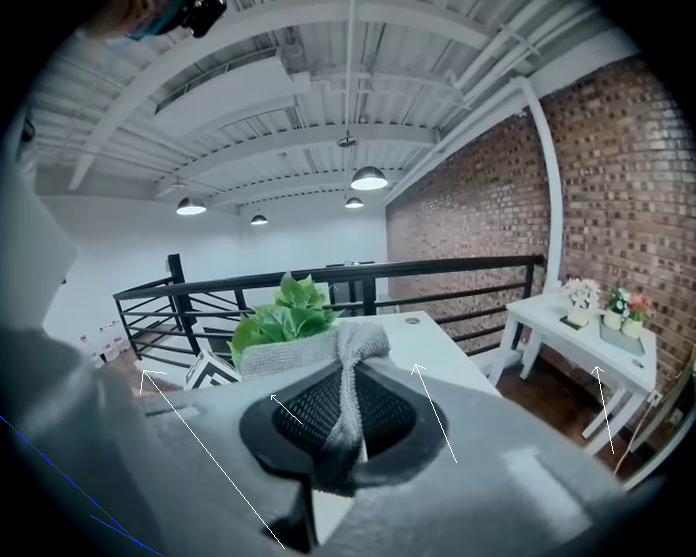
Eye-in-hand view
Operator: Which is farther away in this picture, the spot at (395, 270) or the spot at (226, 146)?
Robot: the spot at (226, 146)
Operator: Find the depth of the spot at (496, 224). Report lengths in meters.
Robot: approximately 1.45 metres
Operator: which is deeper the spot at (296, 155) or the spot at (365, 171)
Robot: the spot at (296, 155)
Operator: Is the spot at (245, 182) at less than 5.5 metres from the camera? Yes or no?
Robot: yes
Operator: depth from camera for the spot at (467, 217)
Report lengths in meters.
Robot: approximately 1.92 metres
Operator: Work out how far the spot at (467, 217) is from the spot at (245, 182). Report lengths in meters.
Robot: approximately 4.89 metres
